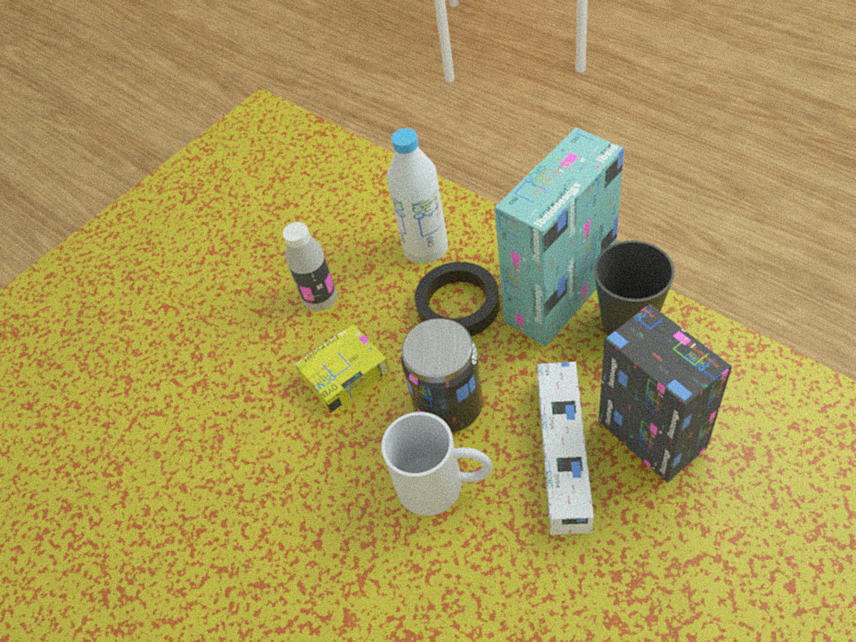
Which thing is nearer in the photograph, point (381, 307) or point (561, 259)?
point (561, 259)

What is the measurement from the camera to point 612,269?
0.976 meters

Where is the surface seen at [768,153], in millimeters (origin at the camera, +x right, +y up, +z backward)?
(864, 425, -2108)

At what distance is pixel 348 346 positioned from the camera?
3.302ft

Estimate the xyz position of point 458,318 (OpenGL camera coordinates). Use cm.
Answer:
(3.8, 0.3, -101.5)

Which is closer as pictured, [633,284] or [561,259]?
[561,259]

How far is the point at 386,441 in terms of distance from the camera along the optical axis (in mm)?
851

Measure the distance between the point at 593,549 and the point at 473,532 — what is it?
4.89 inches

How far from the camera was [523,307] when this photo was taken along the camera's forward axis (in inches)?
38.27

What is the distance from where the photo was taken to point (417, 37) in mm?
2593

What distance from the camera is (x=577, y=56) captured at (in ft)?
7.721

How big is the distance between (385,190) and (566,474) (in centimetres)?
52.8

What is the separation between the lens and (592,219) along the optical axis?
3.033 ft

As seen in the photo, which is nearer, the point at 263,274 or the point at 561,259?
the point at 561,259

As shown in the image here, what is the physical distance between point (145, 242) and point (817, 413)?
0.908m

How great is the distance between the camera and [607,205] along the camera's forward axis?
0.939m

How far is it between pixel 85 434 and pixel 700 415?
71.5 centimetres
